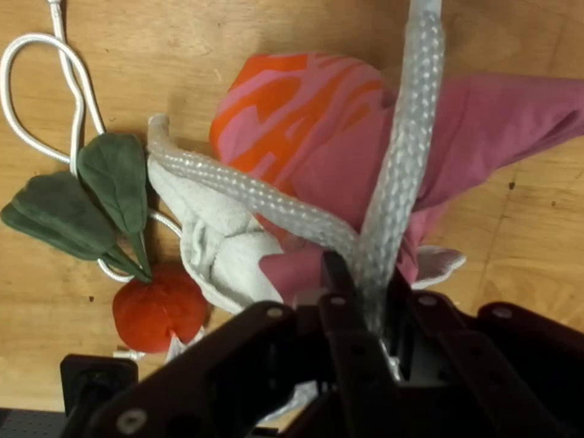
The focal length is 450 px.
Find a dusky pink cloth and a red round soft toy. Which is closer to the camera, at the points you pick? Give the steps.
Dusky pink cloth: pixel (508, 116), depth ≈ 15.4 cm
Red round soft toy: pixel (160, 309), depth ≈ 35.0 cm
Depths: 15.4 < 35.0
Closer: dusky pink cloth
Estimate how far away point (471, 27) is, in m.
0.330
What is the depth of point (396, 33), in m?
0.332
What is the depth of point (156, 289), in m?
0.358
